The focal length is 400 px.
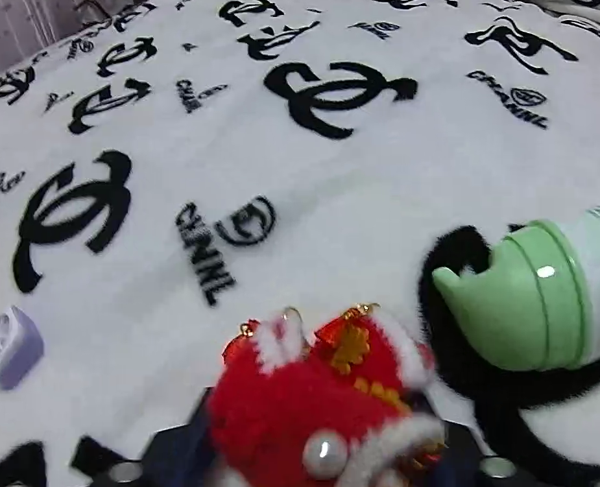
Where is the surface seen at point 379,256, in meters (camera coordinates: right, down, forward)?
(0.029, 0.004, 0.141)

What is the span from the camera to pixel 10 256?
0.653 feet

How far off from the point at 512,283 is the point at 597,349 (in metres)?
0.033

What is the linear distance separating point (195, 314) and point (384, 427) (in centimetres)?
8.9

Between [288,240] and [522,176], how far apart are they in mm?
108

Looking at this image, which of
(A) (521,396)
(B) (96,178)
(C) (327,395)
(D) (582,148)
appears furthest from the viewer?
(B) (96,178)

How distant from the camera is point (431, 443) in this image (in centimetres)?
7.3

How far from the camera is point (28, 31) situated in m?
1.319

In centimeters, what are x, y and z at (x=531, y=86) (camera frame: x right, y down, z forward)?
(15.0, -10.9, 21.8)

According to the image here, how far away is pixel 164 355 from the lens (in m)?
0.130

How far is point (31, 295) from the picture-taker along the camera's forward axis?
6.70 inches

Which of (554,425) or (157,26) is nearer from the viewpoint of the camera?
(554,425)

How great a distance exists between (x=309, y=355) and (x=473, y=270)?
7.3 centimetres

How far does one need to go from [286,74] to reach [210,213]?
14.3cm

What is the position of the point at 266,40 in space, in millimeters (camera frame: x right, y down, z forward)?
(-37, -222, 392)

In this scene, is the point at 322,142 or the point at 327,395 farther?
the point at 322,142

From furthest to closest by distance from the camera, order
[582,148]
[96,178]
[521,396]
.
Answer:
[96,178]
[582,148]
[521,396]

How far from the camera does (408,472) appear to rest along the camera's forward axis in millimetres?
73

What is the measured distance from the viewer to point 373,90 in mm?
238

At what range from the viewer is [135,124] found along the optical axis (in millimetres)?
282

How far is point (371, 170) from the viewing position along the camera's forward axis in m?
0.177

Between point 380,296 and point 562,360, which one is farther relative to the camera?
point 380,296

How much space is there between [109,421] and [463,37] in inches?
14.25
